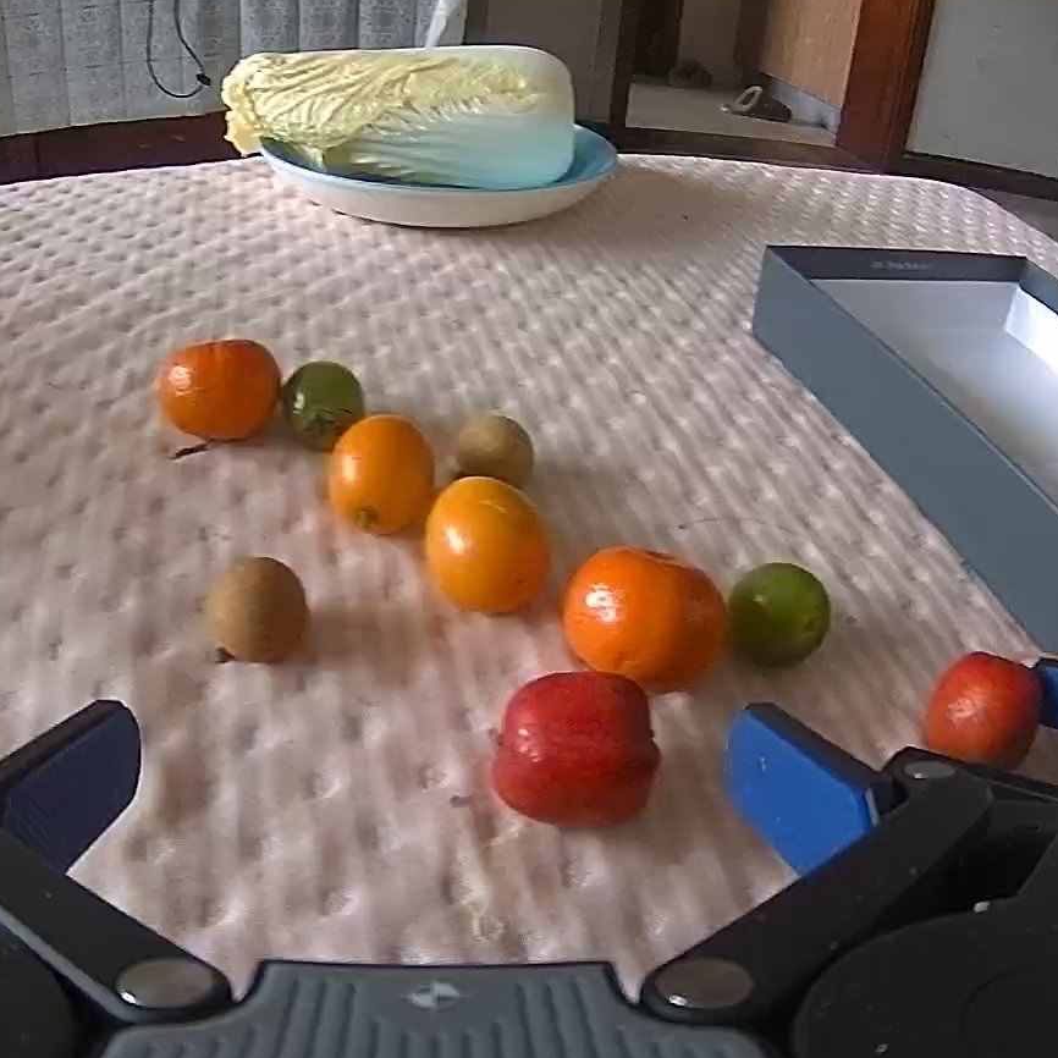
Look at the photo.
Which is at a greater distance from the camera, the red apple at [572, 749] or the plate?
the plate
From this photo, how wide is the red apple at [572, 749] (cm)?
approximately 3.3 cm
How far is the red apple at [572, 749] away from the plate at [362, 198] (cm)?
approximately 32.7 cm
